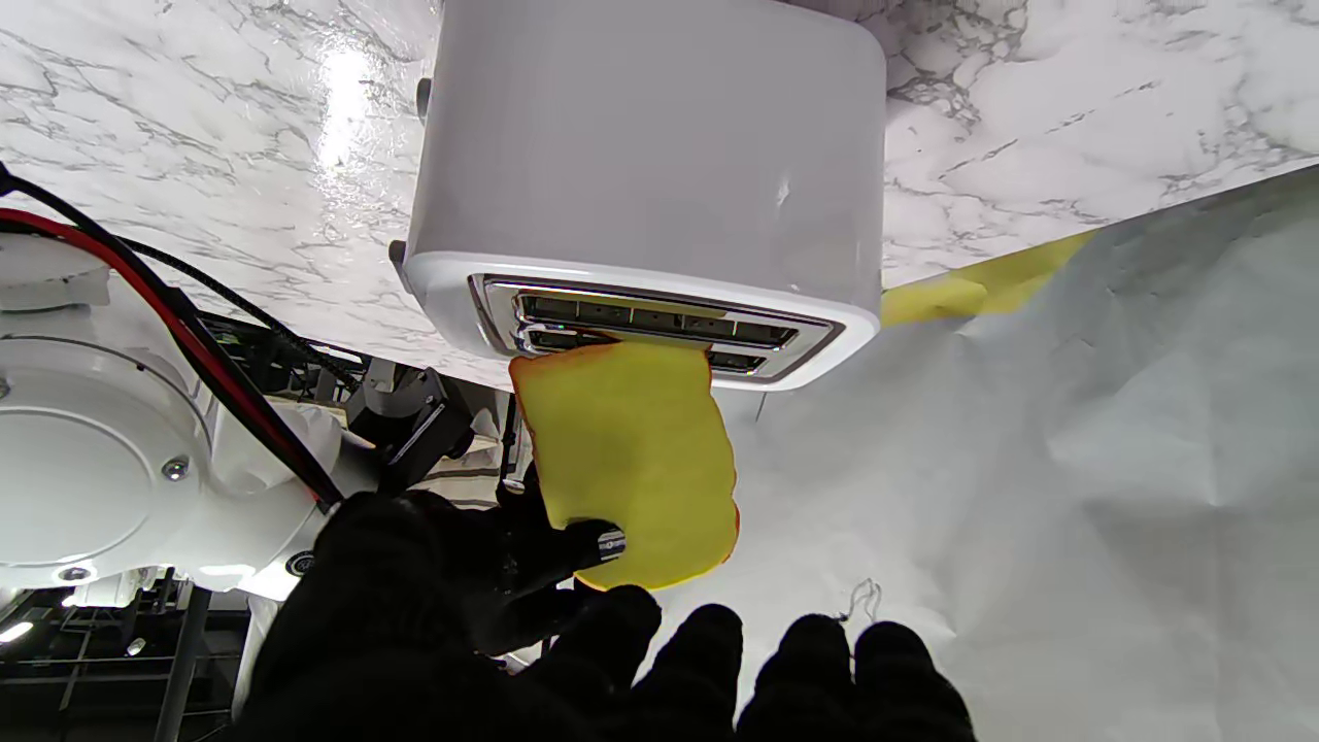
The distance from the camera to the yellow slice comes out to twenty-nine centimetres.
Edge to edge, the yellow slice spans ten centimetres.
